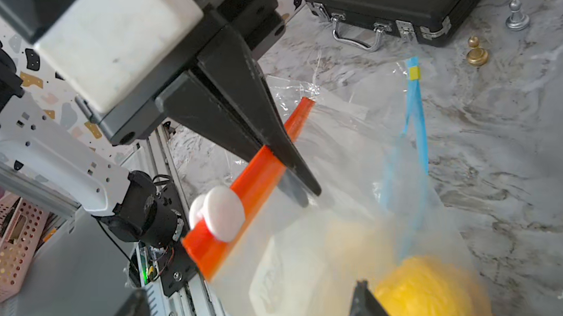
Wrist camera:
Approach-axis distance from fingertips to the orange strip seen at x=255, y=183, please. Report lengths in centimetres. Roughly is fine. Number only. -> 6
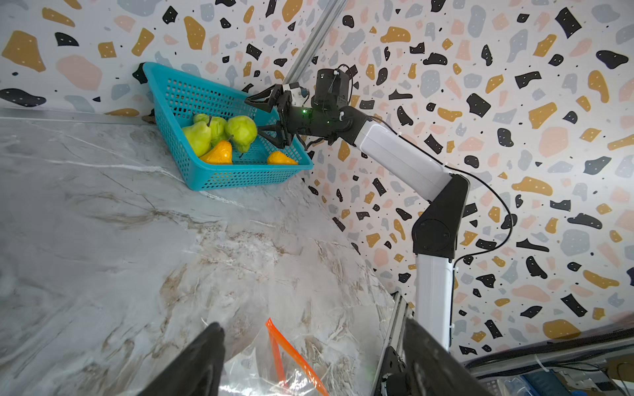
Approach-axis distance from fingertips to the orange strip seen at x=274, y=333, please. Report lengths in centimetres. Roughly is fine. Number only. -> 20
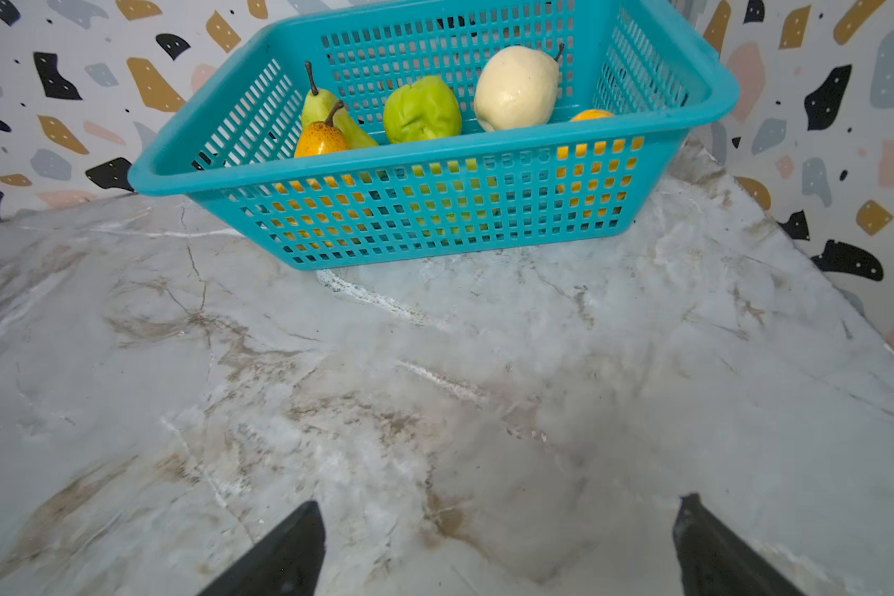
Approach-axis distance from fingertips to the pear seen at x=516, y=87, please. Report lengths in centimetres. Roughly is fine. Number only. -> 29
